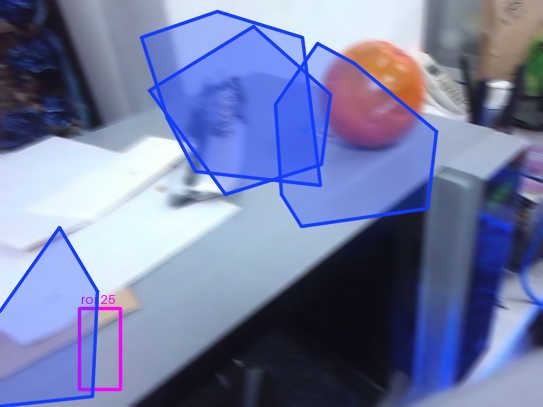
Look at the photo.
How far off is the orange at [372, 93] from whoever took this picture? About 31.3 centimetres
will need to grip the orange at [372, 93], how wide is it About 7.3 centimetres
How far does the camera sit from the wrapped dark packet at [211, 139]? About 36.8 centimetres
